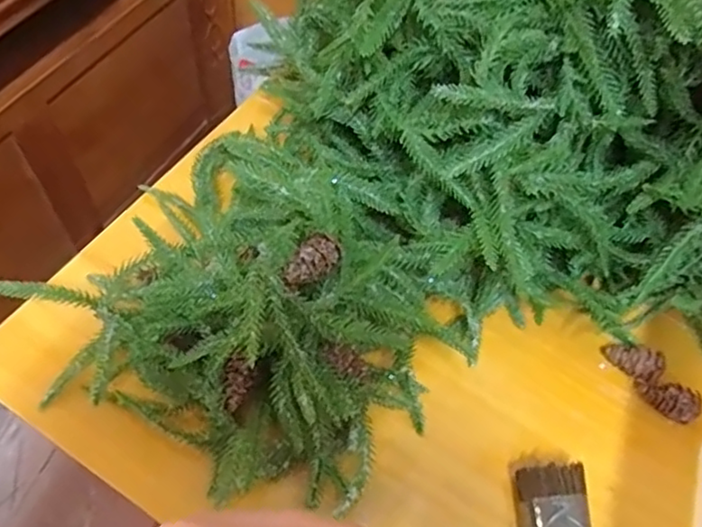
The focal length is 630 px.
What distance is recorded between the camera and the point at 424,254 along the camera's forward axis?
38.8 cm

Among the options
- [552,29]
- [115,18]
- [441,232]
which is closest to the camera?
[552,29]

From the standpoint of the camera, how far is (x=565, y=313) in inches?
17.47

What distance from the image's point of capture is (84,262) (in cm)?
43.1

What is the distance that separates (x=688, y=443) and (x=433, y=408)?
159 millimetres

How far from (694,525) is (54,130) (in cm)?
74.2

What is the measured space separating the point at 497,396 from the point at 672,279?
0.13 meters

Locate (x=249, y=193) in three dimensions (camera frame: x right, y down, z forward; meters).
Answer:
(-0.067, -0.046, 0.415)

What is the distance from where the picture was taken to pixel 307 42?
42.3 centimetres

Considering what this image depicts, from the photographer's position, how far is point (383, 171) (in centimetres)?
41.9

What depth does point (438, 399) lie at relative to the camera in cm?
42.3

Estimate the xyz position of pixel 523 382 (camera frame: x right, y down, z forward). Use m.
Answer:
(0.116, 0.079, 0.421)

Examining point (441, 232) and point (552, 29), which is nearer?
point (552, 29)

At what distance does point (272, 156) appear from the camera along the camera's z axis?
432mm

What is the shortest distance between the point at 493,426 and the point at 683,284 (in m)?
0.15

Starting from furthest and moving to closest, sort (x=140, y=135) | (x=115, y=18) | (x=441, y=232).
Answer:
(x=140, y=135) → (x=115, y=18) → (x=441, y=232)

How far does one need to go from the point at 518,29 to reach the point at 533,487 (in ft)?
0.83

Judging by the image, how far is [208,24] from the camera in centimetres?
91.9

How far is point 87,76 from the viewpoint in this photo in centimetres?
74.7

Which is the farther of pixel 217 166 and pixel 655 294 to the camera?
pixel 217 166

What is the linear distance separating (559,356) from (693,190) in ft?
0.46

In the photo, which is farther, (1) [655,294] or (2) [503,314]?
(2) [503,314]

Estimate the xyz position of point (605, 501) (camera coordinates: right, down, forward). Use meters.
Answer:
(0.153, 0.143, 0.378)
